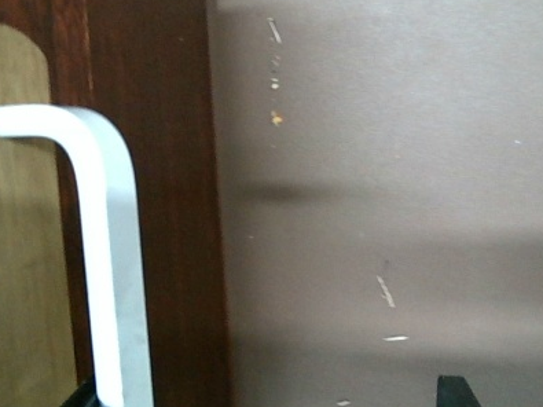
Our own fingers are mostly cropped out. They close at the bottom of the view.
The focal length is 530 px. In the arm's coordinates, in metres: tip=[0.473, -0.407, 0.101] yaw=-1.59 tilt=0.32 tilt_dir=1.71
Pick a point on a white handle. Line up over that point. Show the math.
White handle: at (92, 142)
Going straight down, the gripper lands at: (363, 279)
Error right in the image ≈ -0.031 m
Error up in the image ≈ 0.077 m
Image right, in the arm's axes = (cos(yaw), sin(yaw)) = (cos(-1.59), sin(-1.59)) = (-0.019, -1.000)
Image up, in the arm's axes = (-sin(yaw), cos(yaw)) = (1.000, -0.019)
Move = error right × image right + error up × image up = -0.031 × (-0.019, -1.000) + 0.077 × (1.000, -0.019) = (0.078, 0.030) m
Target = tip + move = (0.473, -0.407) + (0.078, 0.030) = (0.551, -0.377) m
Distance to move = √(0.078² + 0.030²) = 0.084 m
Lined up before moving (within 0.02 m)? 0.084 ≥ 0.02, so no
